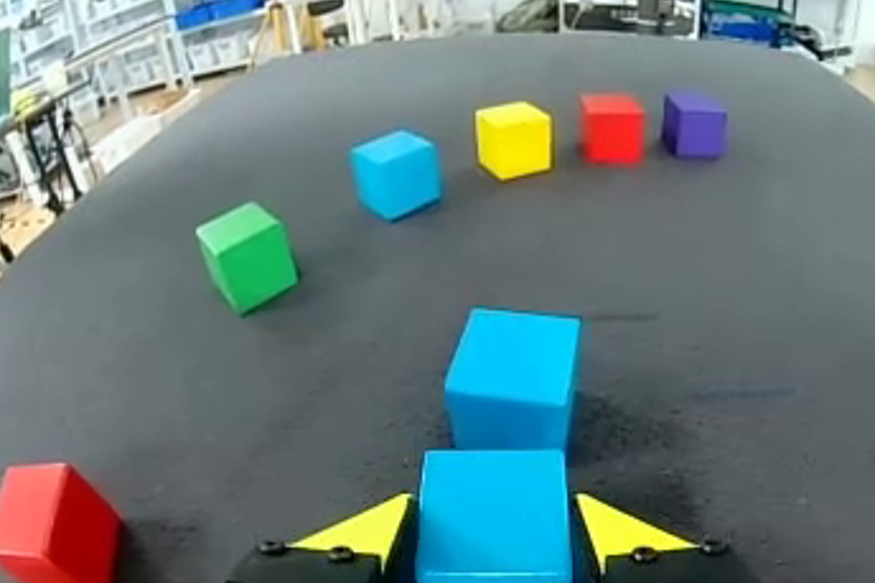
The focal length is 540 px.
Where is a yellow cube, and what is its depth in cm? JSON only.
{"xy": [515, 133], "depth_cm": 26.3}
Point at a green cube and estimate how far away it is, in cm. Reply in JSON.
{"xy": [245, 243], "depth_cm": 18.5}
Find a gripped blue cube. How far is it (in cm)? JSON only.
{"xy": [492, 510], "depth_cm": 9.6}
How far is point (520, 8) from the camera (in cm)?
363.8
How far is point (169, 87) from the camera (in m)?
3.455
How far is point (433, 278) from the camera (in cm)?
20.9
